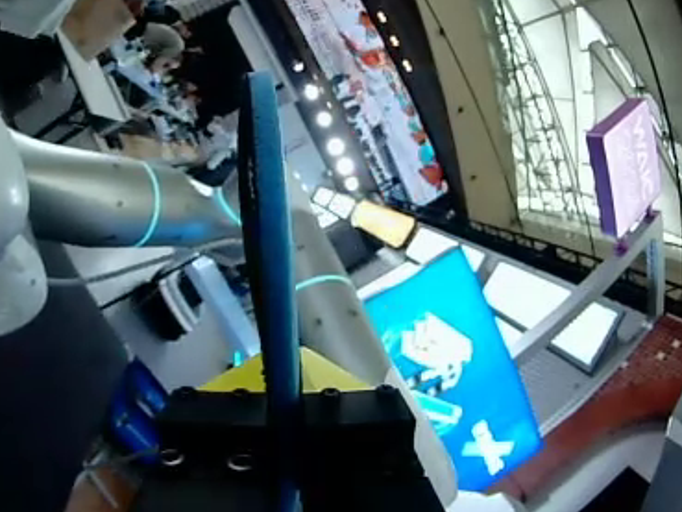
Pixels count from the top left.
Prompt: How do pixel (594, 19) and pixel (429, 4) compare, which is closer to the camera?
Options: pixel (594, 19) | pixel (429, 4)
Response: pixel (594, 19)

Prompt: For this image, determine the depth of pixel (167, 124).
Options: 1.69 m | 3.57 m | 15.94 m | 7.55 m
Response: 3.57 m

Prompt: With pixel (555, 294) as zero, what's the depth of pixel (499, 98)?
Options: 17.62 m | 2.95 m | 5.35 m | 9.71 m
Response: 2.95 m

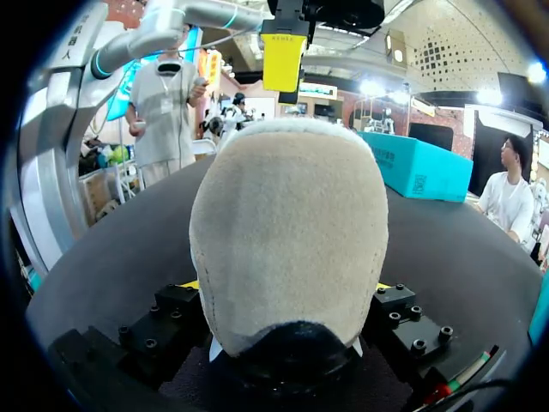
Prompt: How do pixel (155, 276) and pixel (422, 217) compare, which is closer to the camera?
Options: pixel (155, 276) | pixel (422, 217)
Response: pixel (155, 276)

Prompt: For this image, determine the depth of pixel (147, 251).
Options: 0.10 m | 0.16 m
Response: 0.16 m

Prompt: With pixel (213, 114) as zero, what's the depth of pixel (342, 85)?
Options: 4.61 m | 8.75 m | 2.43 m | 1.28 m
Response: 1.28 m

